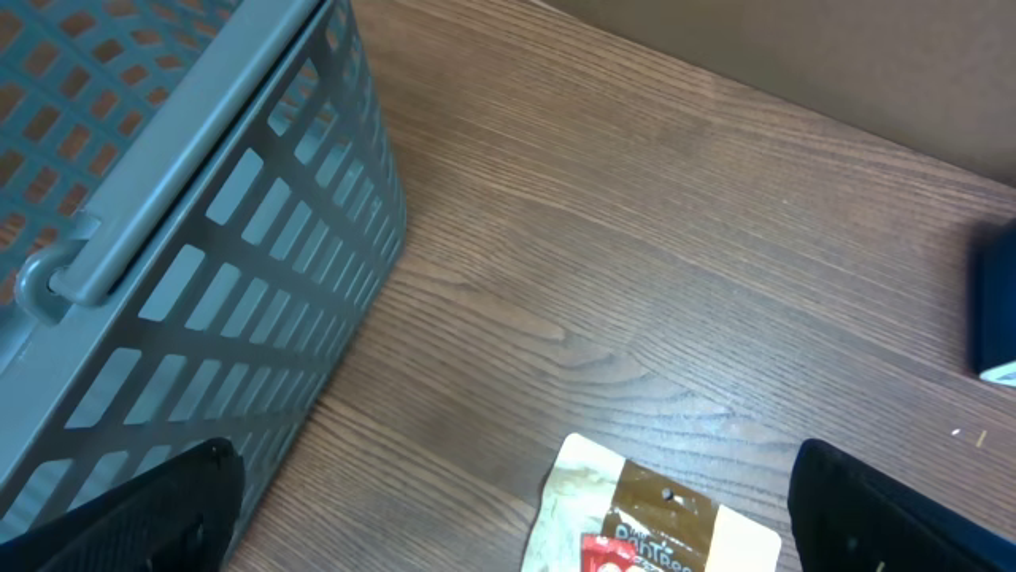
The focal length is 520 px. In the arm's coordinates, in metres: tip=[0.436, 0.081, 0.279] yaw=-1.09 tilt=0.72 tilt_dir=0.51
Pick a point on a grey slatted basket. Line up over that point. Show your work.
Grey slatted basket: at (199, 286)
Spot straight below the gripper: (516, 439)
Gap right in the image ≈ -0.108 m
Gap up in the image ≈ 0.053 m
Image right, in the arm's axes = (cos(yaw), sin(yaw)) = (cos(-1.09), sin(-1.09)) = (0.462, -0.887)
Image up, in the arm's axes = (-sin(yaw), cos(yaw)) = (0.887, 0.462)
Move = gap right × image right + gap up × image up = -0.108 × (0.462, -0.887) + 0.053 × (0.887, 0.462) = (-0.003, 0.120) m
Target = tip + move = (0.436, 0.081) + (-0.003, 0.120) = (0.433, 0.201) m
Length of the move = √((-0.003)² + 0.120²) = 0.120 m
Lined up before moving (within 0.02 m)? 0.120 ≥ 0.02, so no
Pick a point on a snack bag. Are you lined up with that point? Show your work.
Snack bag: at (678, 533)
Spot straight below the gripper: (516, 439)
Gap right in the image ≈ 0.108 m
Gap up in the image ≈ -0.059 m
Image right, in the arm's axes = (cos(yaw), sin(yaw)) = (cos(-1.09), sin(-1.09)) = (0.462, -0.887)
Image up, in the arm's axes = (-sin(yaw), cos(yaw)) = (0.887, 0.462)
Move = gap right × image right + gap up × image up = 0.108 × (0.462, -0.887) + (-0.059) × (0.887, 0.462) = (-0.002, -0.123) m
Target = tip + move = (0.436, 0.081) + (-0.002, -0.123) = (0.434, -0.042) m
Length of the move = √((-0.002)² + (-0.123)²) = 0.123 m
Lined up (within 0.02 m)? 0.123 ≥ 0.02, so no
